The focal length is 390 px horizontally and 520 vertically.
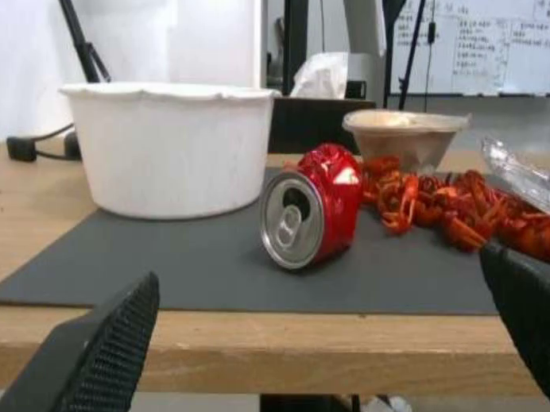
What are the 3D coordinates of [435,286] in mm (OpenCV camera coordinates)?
(113, 43, 266)

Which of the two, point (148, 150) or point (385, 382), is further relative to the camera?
point (148, 150)

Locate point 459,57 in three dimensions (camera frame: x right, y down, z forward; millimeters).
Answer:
(1190, -713, 2485)

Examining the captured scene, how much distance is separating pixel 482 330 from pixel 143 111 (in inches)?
11.20

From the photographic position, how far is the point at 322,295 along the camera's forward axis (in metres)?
0.251

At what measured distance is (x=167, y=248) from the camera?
12.30 inches

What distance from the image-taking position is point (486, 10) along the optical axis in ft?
7.960

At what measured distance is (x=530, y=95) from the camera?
2.522 metres

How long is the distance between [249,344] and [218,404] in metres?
0.882

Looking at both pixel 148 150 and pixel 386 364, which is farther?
pixel 148 150

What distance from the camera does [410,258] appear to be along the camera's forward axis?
1.014 ft

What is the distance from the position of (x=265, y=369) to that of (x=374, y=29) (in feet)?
4.115

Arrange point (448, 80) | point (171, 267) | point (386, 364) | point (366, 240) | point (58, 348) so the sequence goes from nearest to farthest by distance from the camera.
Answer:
point (58, 348), point (386, 364), point (171, 267), point (366, 240), point (448, 80)

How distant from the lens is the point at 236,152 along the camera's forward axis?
379 millimetres

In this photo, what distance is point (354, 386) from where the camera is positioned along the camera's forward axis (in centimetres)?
20.4

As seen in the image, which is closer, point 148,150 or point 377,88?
point 148,150

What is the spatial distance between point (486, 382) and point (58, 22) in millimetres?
856

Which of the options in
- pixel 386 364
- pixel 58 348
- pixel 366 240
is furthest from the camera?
pixel 366 240

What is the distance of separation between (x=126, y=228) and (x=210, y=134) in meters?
0.098

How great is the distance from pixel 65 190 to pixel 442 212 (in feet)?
1.373

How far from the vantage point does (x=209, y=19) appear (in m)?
0.751

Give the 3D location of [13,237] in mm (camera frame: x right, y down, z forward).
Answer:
(-221, 20, 328)

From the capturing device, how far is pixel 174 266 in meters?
0.283
